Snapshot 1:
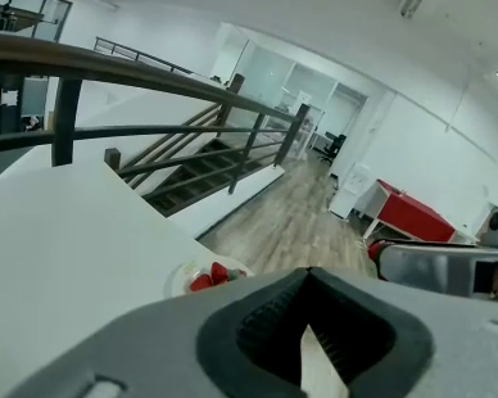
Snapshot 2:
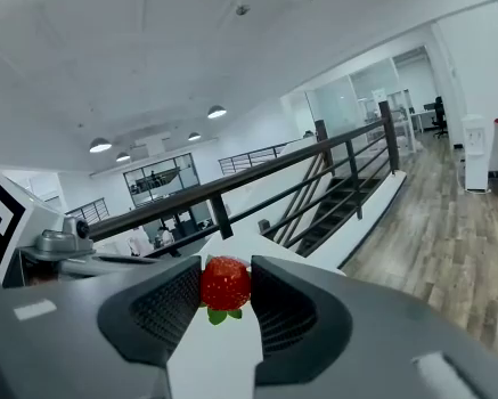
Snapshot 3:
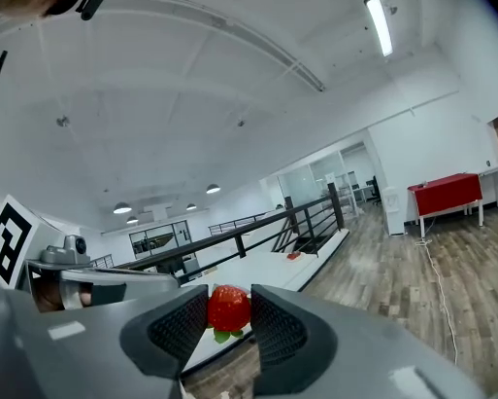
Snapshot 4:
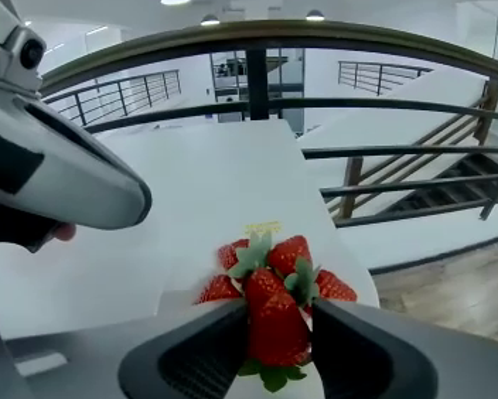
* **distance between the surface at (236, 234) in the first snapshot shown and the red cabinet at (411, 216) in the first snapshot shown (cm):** 218
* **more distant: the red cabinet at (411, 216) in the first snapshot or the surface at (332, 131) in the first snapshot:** surface at (332, 131) in the first snapshot
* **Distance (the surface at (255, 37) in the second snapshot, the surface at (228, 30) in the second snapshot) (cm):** 75
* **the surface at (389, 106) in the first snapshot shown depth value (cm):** 223
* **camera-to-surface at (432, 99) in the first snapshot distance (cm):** 184
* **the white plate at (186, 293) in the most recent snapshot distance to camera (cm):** 16
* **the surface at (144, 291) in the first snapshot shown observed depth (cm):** 29
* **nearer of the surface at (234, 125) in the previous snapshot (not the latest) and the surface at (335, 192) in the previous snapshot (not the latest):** surface at (335, 192) in the previous snapshot (not the latest)
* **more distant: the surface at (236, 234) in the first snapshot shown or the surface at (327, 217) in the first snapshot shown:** surface at (327, 217) in the first snapshot shown
